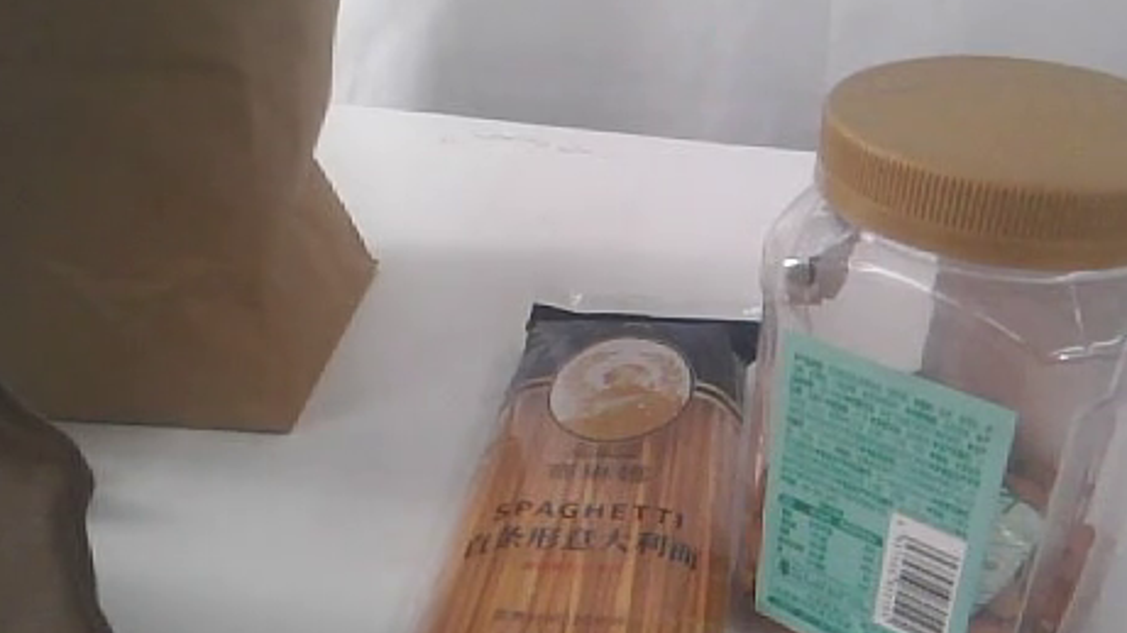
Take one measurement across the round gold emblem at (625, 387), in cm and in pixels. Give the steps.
Real span ≈ 5.2 cm
Endpoints: (552, 404), (690, 373)
Span in pixels = √((690 − 552)² + (404 − 373)²) = 141 px
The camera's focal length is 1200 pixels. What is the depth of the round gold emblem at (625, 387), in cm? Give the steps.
Depth = focal length × real span ÷ span in pixels = 1200 × 5.2 ÷ 141 = 44.3 cm
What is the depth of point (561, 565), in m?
0.357
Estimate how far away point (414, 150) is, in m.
0.713
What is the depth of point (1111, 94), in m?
0.305
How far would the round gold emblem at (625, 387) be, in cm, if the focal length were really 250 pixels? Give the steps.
Depth = focal length × real span ÷ span in pixels = 250 × 5.2 ÷ 141 = 9.2 cm
